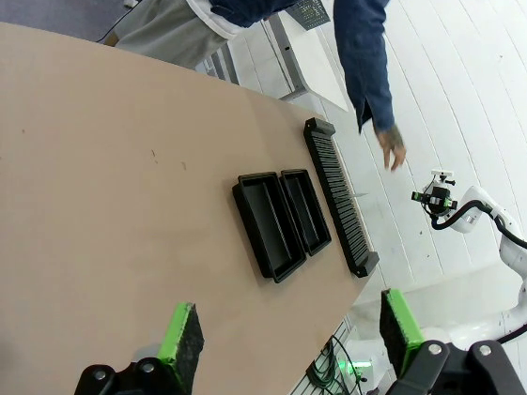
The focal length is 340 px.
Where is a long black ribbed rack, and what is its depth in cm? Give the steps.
Pixel: (362, 260)
Edges: (314, 118), (367, 274)
Apparent size = sqrt((367 - 314)^2 + (274 - 118)^2) = 165 px
Actual size: about 47.9 cm
Depth = focal length * actual size / apparent size = 340 * 47.9 / 165 = 98.7 cm
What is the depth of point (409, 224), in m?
2.044
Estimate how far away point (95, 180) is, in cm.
33.2
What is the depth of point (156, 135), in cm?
44.3
